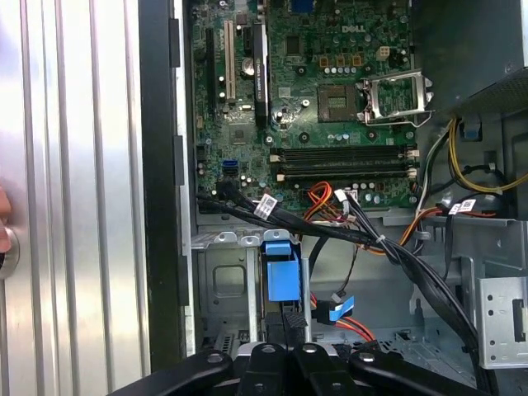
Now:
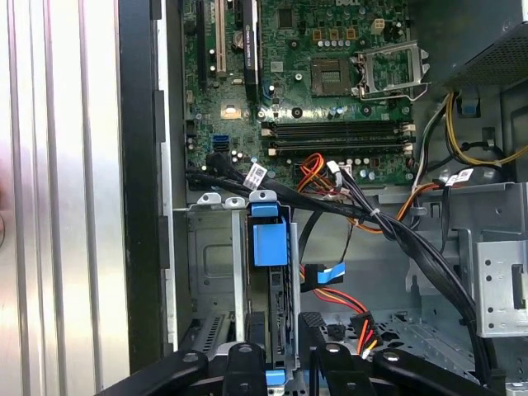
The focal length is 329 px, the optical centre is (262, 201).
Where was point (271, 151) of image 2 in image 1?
[279, 177]
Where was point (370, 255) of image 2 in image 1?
[374, 274]
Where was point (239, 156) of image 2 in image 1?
[248, 181]
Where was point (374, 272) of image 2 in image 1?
[379, 291]
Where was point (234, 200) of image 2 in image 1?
[249, 239]
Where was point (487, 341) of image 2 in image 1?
[489, 371]
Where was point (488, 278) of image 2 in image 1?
[490, 312]
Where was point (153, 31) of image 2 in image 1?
[172, 79]
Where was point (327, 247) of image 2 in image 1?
[333, 266]
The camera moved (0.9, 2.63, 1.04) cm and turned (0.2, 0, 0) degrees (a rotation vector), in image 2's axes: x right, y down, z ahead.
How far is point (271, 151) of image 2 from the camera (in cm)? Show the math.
Match in image 1: (279, 177)
Lens distortion: small
Without the rotation = (279, 177) rotated by (-0.2, 0, 0) degrees = (279, 178)
Disparity in y = 178 − 151 = 27 px
Pixels from centre = 178 − 201 = -23 px
Depth = (focal length × move down − pixels from centre × move ahead) / disparity = (329 × 2.63 − (-23) × 1.04) / 27 = (865.27 − (-23.92)) / 27 = 889.19 / 27 = 32.9 cm
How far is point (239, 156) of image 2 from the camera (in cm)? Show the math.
Match in image 1: (248, 181)
Lens distortion: small
Without the rotation = (248, 181) rotated by (-0.2, 0, 0) degrees = (248, 182)
Disparity in y = 182 − 156 = 26 px
Pixels from centre = 182 − 201 = -19 px
Depth = (focal length × move down − pixels from centre × move ahead) / disparity = (329 × 2.63 − (-19) × 1.04) / 26 = (865.27 − (-19.76)) / 26 = 885.03 / 26 = 34.0 cm
